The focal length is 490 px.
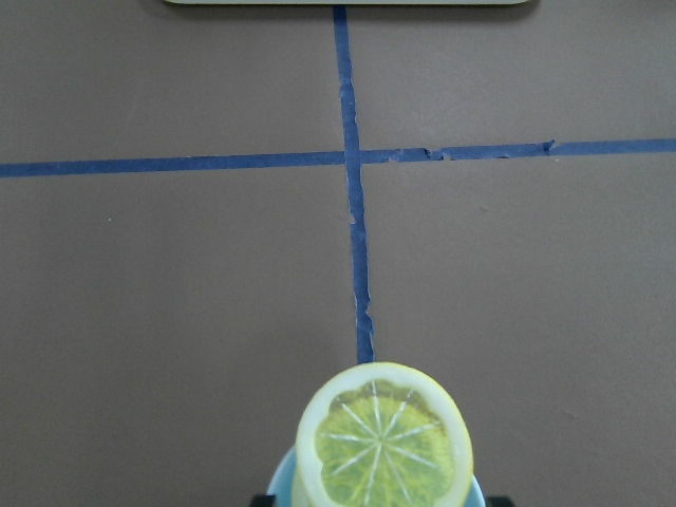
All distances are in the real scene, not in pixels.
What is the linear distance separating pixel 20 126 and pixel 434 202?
0.275 meters

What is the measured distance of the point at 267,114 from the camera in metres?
0.327

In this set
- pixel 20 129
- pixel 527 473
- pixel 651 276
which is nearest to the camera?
pixel 527 473

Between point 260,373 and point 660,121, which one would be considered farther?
point 660,121

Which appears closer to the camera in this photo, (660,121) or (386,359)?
(386,359)

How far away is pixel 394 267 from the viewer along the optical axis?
289mm

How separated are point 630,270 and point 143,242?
291mm

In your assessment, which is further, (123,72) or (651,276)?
(123,72)

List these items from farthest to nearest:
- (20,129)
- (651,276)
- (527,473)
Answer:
(20,129) > (651,276) > (527,473)

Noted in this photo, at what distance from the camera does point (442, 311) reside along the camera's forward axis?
280 mm

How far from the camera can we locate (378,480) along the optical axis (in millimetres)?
125

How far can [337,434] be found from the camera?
0.434 feet

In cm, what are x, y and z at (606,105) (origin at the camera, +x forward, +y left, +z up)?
(33.3, -18.3, 10.0)

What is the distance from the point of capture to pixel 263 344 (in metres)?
0.272

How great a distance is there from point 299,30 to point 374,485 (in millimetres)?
320

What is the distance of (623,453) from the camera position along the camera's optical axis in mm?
254

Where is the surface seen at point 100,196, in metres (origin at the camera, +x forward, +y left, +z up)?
(0.304, 0.148, 0.034)

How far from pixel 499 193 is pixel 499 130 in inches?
1.88

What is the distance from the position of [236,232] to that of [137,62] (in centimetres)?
15.1

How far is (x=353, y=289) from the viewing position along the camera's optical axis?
0.931 ft

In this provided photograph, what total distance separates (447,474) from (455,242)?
0.188m

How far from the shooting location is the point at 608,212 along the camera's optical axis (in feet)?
0.996

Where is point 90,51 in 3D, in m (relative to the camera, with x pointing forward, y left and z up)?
(0.344, 0.176, 0.142)
